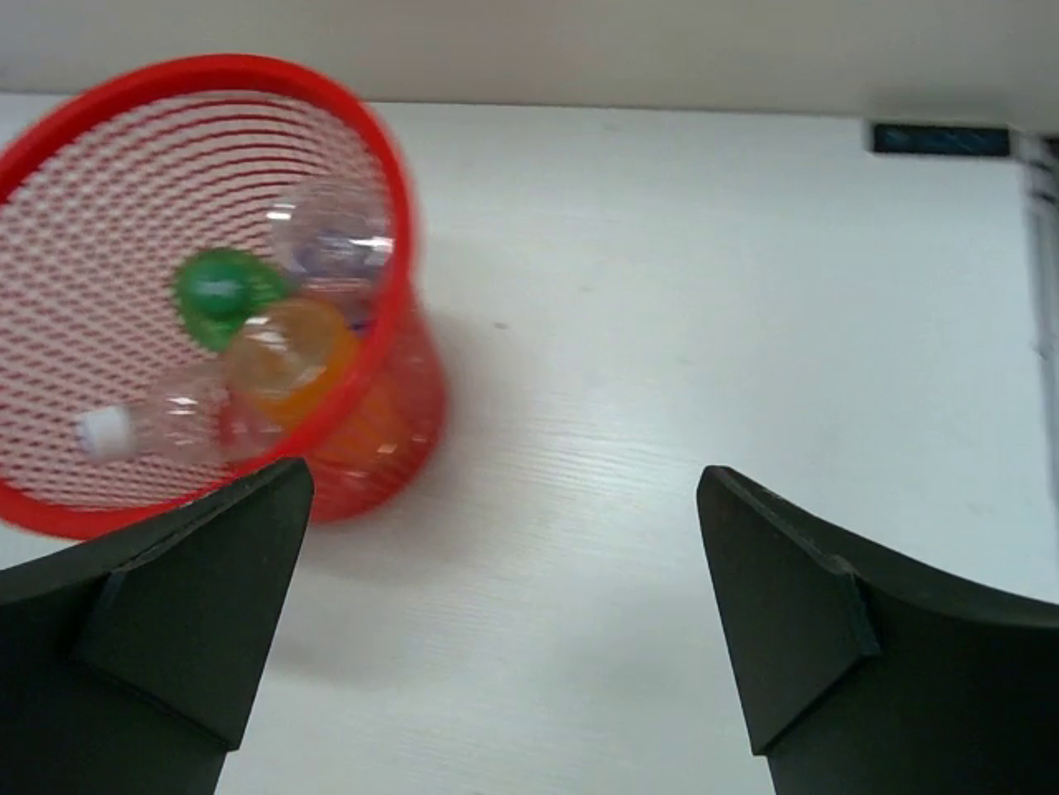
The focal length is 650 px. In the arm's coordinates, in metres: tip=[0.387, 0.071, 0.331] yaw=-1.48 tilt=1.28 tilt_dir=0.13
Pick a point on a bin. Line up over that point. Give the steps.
Bin: at (406, 398)
Spot straight below the gripper: (587, 605)
Error right in the picture ≈ -0.109 m
Error up in the picture ≈ 0.122 m
Picture right, in the arm's axes = (cos(yaw), sin(yaw)) = (cos(-1.48), sin(-1.48)) = (0.091, -0.996)
Picture up, in the arm's axes = (-sin(yaw), cos(yaw)) = (0.996, 0.091)
Move = error right × picture right + error up × picture up = -0.109 × (0.091, -0.996) + 0.122 × (0.996, 0.091) = (0.112, 0.120) m
Goal = tip + move = (0.387, 0.071) + (0.112, 0.120) = (0.499, 0.191) m
Length of the move = √(0.112² + 0.120²) = 0.164 m
Lined up to begin with (within 0.02 m)? 0.164 ≥ 0.02, so no
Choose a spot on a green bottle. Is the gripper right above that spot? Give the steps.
Green bottle: at (215, 290)
Spot straight below the gripper: (587, 605)
Error right in the picture ≈ -0.209 m
Error up in the picture ≈ 0.168 m
Picture right, in the arm's axes = (cos(yaw), sin(yaw)) = (cos(-1.48), sin(-1.48)) = (0.091, -0.996)
Picture up, in the arm's axes = (-sin(yaw), cos(yaw)) = (0.996, 0.091)
Move = error right × picture right + error up × picture up = -0.209 × (0.091, -0.996) + 0.168 × (0.996, 0.091) = (0.148, 0.223) m
Goal = tip + move = (0.387, 0.071) + (0.148, 0.223) = (0.535, 0.294) m
Length of the move = √(0.148² + 0.223²) = 0.268 m
Lined up (within 0.02 m)? 0.268 ≥ 0.02, so no
